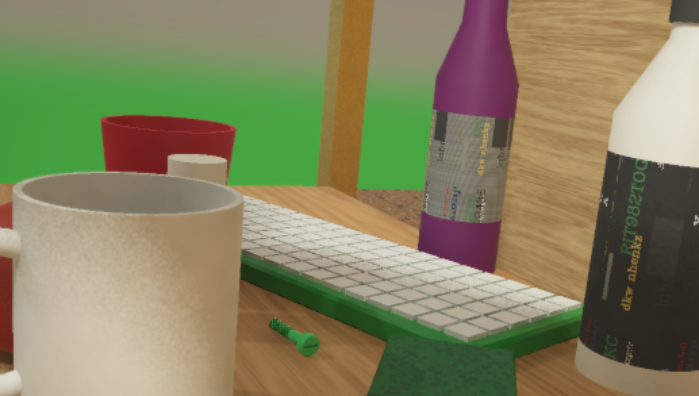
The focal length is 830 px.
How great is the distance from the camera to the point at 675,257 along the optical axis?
1.272 feet

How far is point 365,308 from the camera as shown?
0.461 m

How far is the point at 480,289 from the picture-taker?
50.7 cm

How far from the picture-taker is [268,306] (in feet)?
1.623

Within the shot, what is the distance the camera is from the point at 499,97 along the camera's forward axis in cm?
57.5

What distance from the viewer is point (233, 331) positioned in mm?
328

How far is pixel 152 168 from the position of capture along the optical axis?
1.521 feet

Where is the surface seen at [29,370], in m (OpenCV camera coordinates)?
(-0.114, 0.062, 0.303)

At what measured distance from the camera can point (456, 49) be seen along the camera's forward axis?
0.584 m

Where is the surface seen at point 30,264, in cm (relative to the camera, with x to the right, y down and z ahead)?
(-11.0, 2.3, 29.5)

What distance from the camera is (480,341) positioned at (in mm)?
423
